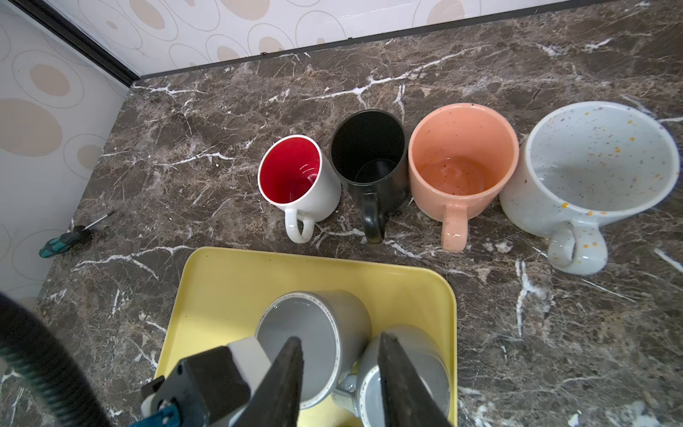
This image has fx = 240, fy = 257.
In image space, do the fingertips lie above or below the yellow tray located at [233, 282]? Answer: Below
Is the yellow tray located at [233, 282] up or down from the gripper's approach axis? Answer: down
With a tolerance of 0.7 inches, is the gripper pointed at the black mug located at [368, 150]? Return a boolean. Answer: False
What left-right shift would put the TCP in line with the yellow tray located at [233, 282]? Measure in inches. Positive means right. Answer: -6
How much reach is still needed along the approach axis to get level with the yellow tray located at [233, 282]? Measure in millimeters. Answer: 206
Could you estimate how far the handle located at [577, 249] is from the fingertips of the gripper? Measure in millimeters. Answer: 192
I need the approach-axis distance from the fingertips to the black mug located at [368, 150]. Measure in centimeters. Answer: 24
